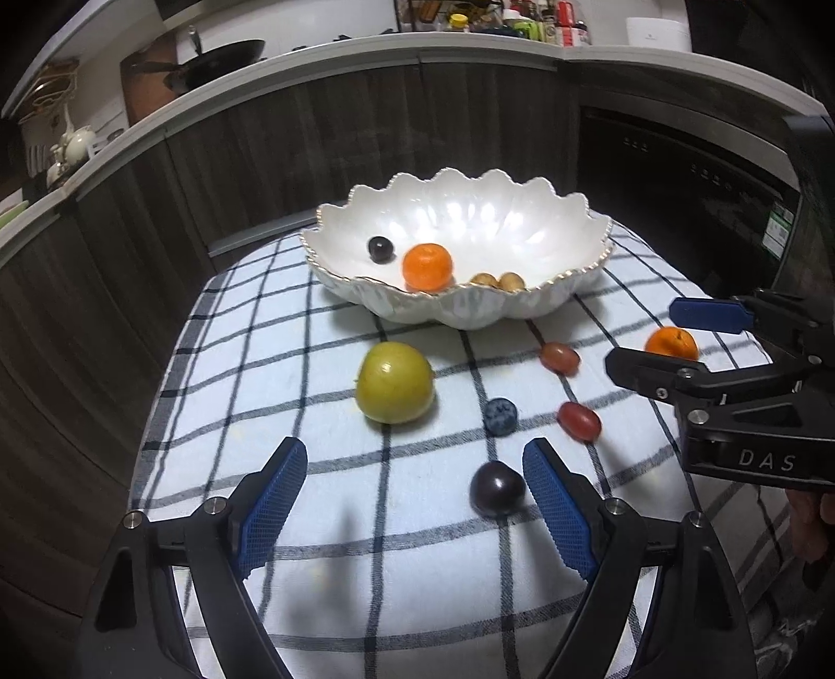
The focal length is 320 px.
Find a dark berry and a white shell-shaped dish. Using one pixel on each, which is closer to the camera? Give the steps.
Dark berry: pixel (500, 411), depth: about 17.6 cm
White shell-shaped dish: pixel (497, 225), depth: about 35.5 cm
Depths: 17.6 < 35.5
Closer to the camera: dark berry
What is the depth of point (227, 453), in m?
0.186
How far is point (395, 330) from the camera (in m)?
0.256
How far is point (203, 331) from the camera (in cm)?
28.6
